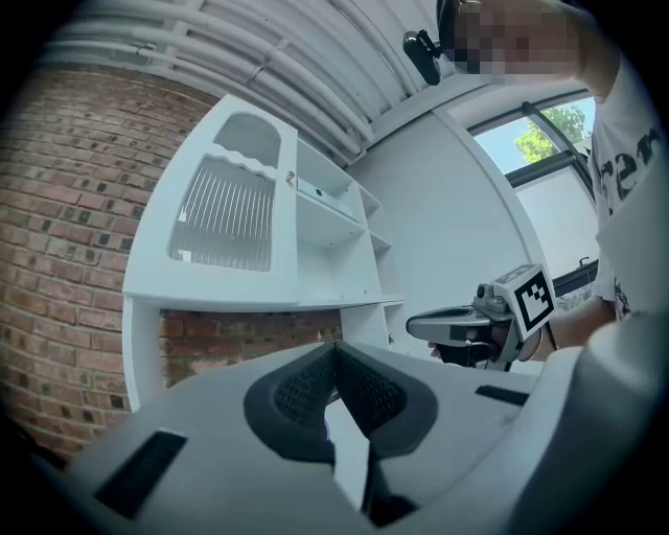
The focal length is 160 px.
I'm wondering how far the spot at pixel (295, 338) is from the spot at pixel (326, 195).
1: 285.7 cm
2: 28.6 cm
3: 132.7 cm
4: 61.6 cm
4

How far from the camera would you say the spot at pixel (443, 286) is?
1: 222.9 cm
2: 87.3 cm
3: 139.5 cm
2

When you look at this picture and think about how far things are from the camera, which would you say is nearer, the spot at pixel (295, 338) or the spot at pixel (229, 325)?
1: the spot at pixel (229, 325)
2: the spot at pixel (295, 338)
1

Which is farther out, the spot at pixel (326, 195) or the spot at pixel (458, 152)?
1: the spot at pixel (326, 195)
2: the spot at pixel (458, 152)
2

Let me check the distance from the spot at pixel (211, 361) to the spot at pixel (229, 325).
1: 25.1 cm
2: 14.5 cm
2

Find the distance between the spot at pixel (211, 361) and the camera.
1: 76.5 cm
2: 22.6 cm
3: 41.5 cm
3

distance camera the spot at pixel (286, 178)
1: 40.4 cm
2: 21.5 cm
1

